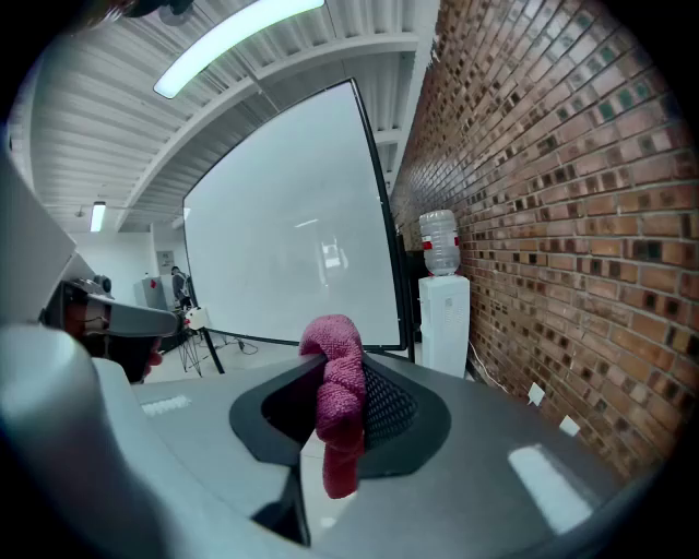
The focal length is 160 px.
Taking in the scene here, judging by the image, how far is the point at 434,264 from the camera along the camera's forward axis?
103.2 cm

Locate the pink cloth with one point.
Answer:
(336,385)

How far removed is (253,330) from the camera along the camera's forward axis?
2.278ft

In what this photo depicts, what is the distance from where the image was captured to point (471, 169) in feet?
2.457

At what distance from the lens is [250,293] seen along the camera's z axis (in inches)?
25.74

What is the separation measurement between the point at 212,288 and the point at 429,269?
1375 mm

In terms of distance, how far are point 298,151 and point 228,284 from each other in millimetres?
668

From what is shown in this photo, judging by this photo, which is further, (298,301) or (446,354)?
(446,354)

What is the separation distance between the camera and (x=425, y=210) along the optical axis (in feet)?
5.644

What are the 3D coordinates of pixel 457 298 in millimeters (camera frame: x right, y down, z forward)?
(713, 148, 949)

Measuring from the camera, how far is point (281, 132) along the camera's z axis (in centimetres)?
48.1

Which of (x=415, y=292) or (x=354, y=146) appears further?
(x=415, y=292)

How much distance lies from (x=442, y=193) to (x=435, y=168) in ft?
0.831

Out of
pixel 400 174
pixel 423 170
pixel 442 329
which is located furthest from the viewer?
pixel 400 174

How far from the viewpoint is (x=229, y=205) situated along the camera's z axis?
624mm

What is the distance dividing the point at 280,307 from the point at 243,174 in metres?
0.592

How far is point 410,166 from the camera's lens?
1.827 m

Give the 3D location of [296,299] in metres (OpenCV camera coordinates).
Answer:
(-0.182, 0.086, 0.575)
